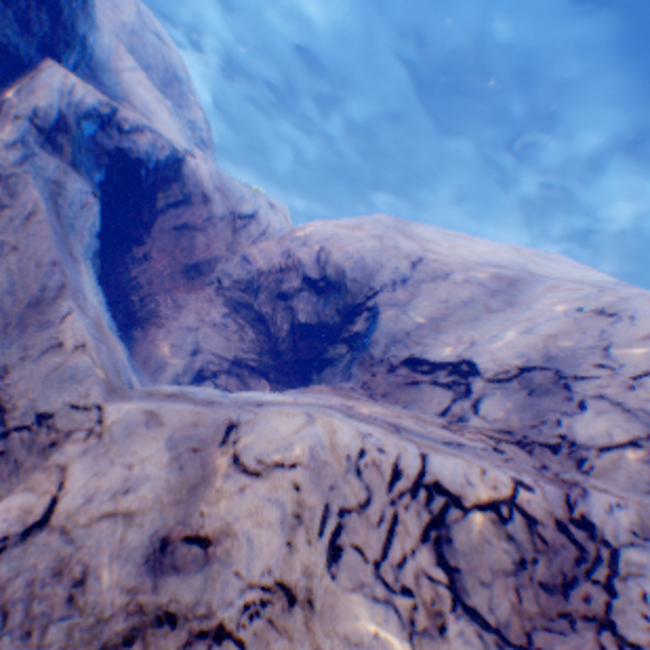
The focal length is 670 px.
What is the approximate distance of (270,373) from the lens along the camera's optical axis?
5623 millimetres

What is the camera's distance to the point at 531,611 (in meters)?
2.80

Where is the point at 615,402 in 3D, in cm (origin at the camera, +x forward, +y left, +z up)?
(375, -154, -42)

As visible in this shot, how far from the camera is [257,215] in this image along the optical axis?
20.0 ft

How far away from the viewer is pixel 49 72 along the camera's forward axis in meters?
4.31

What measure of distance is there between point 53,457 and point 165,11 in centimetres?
1584

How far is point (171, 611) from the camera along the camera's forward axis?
7.54ft

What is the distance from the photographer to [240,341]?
550 centimetres

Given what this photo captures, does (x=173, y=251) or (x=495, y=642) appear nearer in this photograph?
(x=495, y=642)

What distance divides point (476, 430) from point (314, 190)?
1921cm

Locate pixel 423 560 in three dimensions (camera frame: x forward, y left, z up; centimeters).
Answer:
(274, -38, -95)

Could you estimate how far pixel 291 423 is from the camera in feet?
9.25

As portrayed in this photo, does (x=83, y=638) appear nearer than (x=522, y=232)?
Yes

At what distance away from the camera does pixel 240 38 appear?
16.0 m

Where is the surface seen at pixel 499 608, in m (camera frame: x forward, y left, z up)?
(2.77, -0.69, -1.14)

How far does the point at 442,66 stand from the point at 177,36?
7.11 meters

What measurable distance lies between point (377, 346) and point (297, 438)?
2.21m

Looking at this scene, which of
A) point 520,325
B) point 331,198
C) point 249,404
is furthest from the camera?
point 331,198

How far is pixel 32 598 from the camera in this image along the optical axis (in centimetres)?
234

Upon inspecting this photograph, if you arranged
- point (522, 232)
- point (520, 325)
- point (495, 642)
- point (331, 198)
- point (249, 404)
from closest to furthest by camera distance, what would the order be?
point (495, 642) < point (249, 404) < point (520, 325) < point (522, 232) < point (331, 198)

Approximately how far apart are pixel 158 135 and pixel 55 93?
3.48ft

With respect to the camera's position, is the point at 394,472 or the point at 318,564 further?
the point at 394,472

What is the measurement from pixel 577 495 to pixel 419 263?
2620 millimetres
